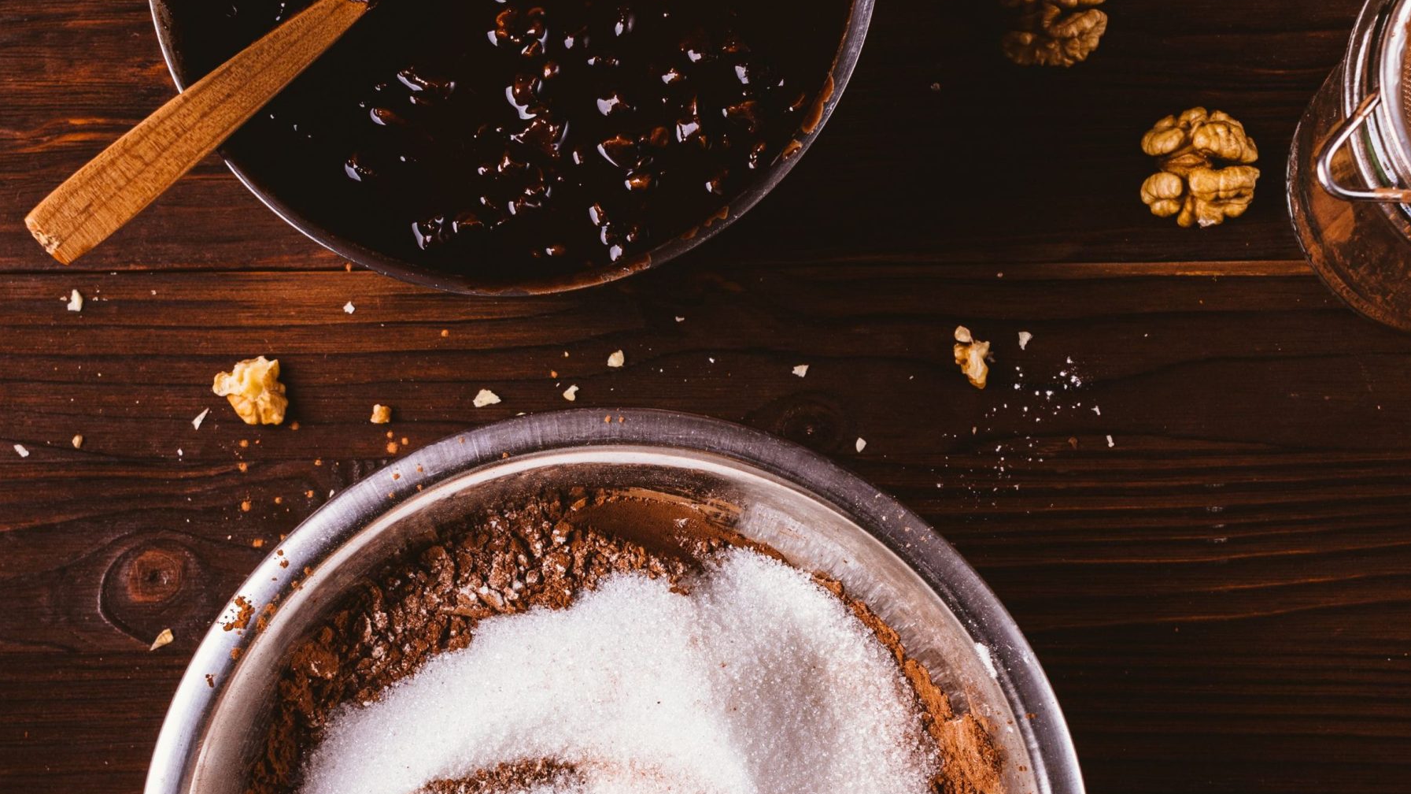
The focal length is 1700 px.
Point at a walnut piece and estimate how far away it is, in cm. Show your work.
Position in the image: (1200, 168)
Endpoints: (1192, 107), (1208, 224)
Span in pixels = sqrt((1208 - 1192)^2 + (224 - 107)^2) = 118 px
True span ≈ 3.0 cm
Depth = focal length * true span / span in pixels = 1700 * 3.0 / 118 = 43.2 cm
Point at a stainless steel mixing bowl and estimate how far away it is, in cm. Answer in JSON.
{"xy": [419, 517], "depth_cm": 41.4}
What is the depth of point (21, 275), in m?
0.45
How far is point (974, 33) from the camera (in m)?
0.44
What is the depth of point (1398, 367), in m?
0.45
